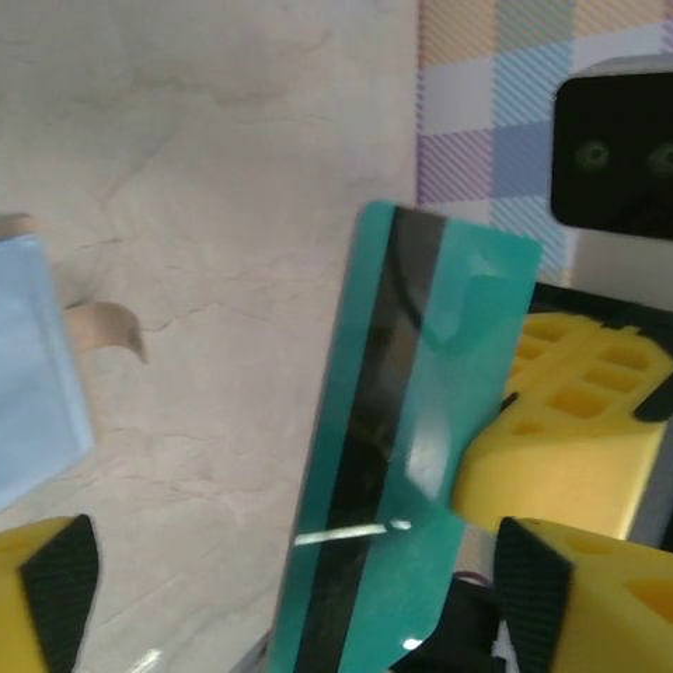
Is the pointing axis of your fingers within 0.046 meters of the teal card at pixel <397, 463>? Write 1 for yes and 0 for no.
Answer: 1
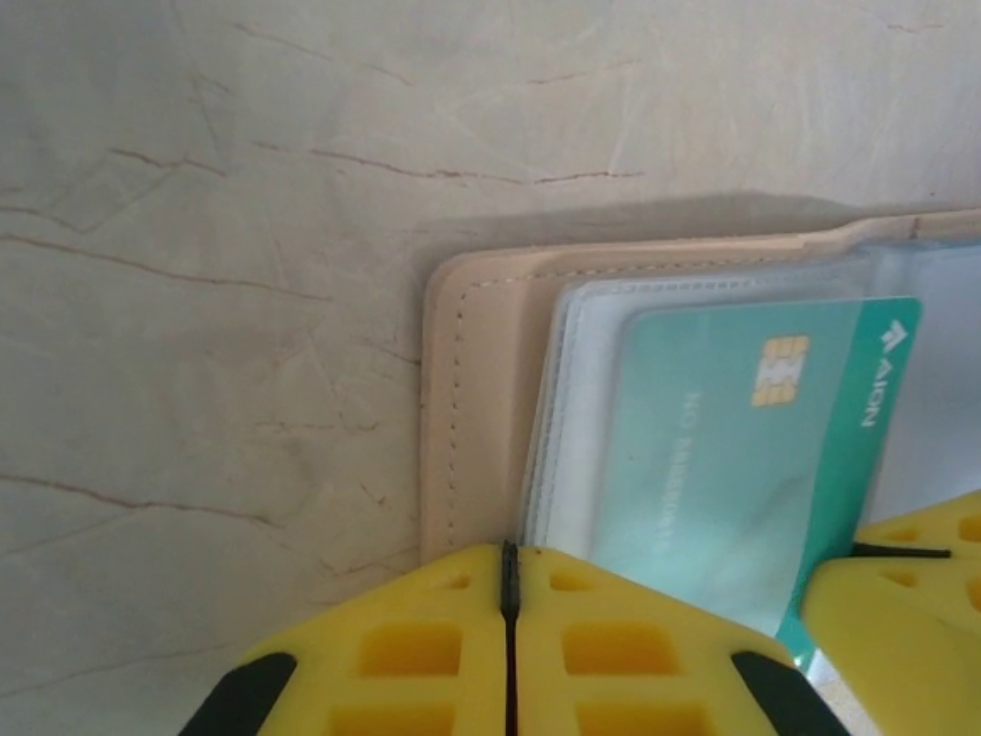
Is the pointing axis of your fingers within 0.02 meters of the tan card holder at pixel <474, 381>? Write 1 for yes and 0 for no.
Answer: 0
